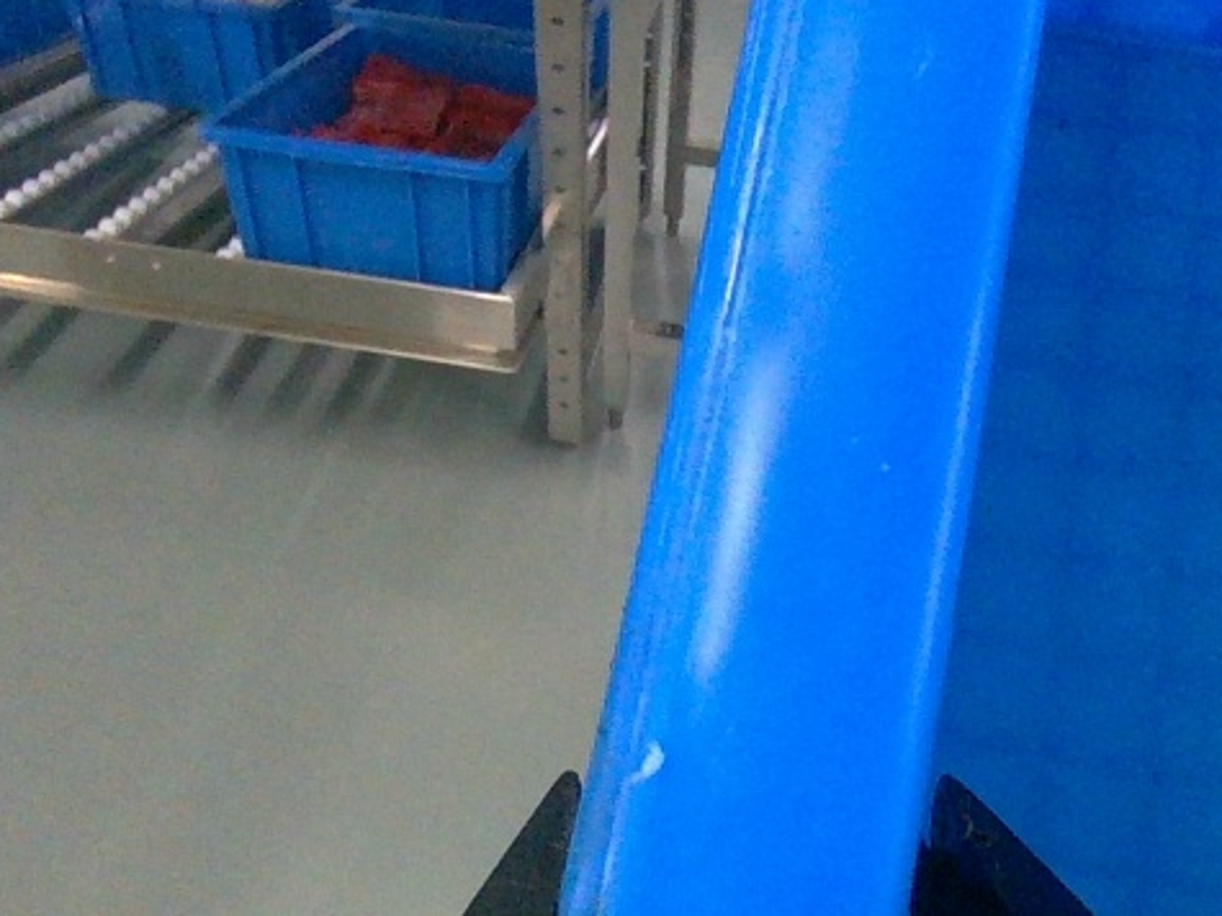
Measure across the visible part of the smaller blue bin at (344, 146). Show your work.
Physical size ≈ 36.7 cm
Endpoints: (207, 127), (538, 174)
Apparent size = √((538 - 207)² + (174 - 127)²) = 334 px
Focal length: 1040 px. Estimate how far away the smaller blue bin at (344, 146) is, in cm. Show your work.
Depth = focal length · physical size / apparent size = 1040 · 36.7 / 334 = 114.3 cm
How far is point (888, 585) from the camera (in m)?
0.065
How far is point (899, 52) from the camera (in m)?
0.071
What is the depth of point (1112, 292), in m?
0.234
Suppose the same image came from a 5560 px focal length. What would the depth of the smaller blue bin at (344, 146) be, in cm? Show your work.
Depth = focal length · physical size / apparent size = 5560 · 36.7 / 334 = 610.9 cm
